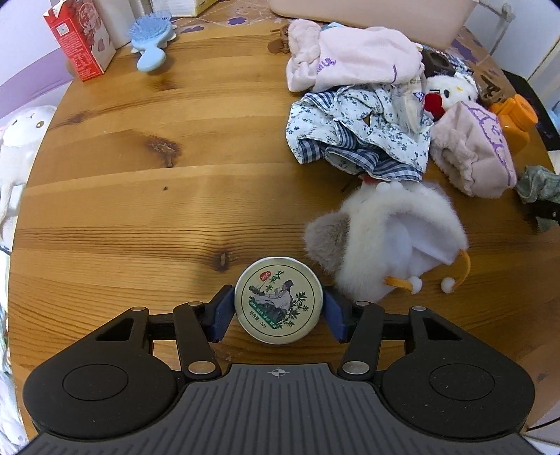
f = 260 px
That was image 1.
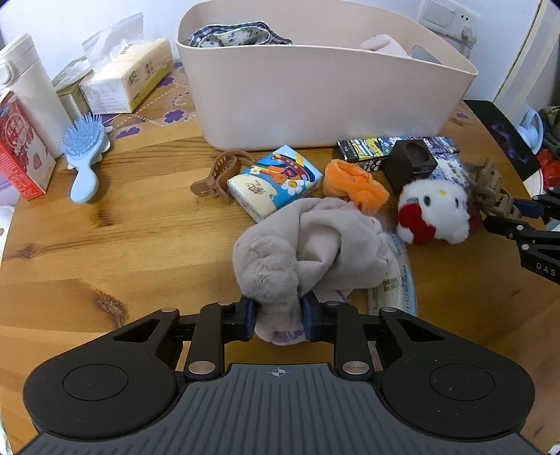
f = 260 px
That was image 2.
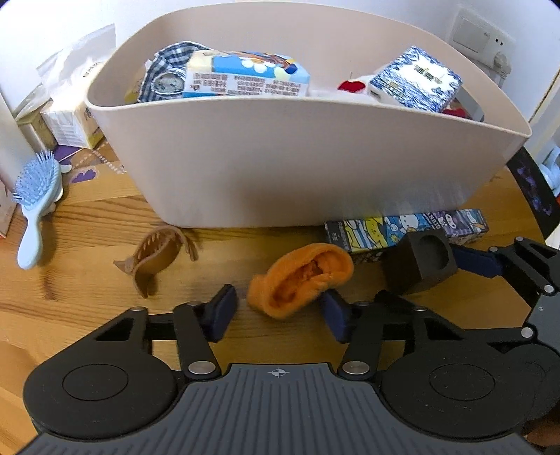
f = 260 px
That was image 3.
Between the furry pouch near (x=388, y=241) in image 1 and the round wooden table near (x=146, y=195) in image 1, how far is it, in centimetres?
19.2 centimeters.
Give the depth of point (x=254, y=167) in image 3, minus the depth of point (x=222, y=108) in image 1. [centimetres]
-10.6 centimeters.
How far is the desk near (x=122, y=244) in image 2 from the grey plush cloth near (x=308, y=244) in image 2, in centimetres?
17.1 centimeters.
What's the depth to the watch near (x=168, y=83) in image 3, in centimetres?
14.8 centimeters.
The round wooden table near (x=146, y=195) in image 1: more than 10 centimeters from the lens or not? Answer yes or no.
Yes.
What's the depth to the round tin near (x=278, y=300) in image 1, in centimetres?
12.9 centimeters.
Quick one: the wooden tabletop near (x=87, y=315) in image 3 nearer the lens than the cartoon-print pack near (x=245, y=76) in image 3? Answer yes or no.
No.
